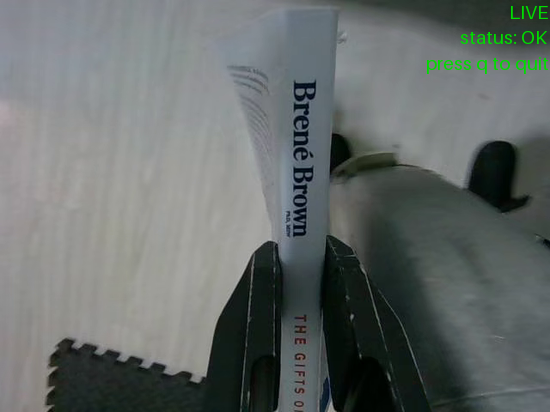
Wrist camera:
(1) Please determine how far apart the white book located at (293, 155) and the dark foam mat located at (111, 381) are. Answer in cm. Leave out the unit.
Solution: 99.8
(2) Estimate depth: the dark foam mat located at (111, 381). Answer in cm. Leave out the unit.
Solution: 87.2
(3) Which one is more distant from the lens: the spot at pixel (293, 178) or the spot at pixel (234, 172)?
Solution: spot at pixel (234, 172)
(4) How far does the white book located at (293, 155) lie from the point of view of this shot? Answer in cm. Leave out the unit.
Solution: 7.8
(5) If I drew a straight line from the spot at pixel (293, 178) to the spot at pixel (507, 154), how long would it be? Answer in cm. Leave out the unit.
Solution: 62.4
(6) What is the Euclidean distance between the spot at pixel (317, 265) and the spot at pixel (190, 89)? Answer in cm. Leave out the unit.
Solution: 63.9
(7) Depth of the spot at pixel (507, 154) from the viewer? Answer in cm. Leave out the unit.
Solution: 57.7
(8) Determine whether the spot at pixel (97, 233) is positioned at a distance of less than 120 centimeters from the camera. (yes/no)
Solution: Yes.
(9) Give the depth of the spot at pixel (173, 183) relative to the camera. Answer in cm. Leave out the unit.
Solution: 71.9
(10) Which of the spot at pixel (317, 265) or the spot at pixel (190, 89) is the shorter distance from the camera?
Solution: spot at pixel (317, 265)
